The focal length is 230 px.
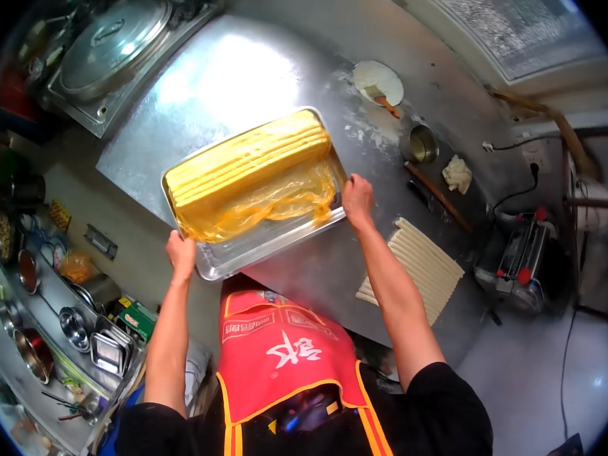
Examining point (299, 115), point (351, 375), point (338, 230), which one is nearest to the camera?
point (351, 375)

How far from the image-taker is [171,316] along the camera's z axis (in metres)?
0.393

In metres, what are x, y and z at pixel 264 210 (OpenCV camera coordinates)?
(-0.106, -0.046, 0.623)

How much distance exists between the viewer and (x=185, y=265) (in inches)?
18.94

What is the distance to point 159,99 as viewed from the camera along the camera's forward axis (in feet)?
1.788

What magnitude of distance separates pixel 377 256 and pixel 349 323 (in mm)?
372

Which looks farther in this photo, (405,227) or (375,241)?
(405,227)

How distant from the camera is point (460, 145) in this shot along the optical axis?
730 mm

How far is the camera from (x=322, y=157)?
0.633 meters

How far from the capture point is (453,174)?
69.9cm

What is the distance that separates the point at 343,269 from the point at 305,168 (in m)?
0.326

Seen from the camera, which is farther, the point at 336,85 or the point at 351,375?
the point at 336,85

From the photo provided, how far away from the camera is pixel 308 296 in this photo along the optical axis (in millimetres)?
694

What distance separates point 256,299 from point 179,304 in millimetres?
219

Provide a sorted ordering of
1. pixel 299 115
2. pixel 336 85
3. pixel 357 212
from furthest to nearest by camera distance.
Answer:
pixel 336 85
pixel 299 115
pixel 357 212

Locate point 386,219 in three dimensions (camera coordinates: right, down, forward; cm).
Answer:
(26.5, -2.9, 71.6)

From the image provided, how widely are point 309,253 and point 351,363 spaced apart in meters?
0.409

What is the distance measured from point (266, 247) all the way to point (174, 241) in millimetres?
249

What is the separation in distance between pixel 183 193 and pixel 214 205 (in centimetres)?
9.0

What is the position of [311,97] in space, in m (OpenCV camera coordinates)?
(0.023, -0.412, 0.652)

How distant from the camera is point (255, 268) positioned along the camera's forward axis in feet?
2.189

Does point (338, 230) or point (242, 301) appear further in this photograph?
point (338, 230)

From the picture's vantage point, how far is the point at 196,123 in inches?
22.92
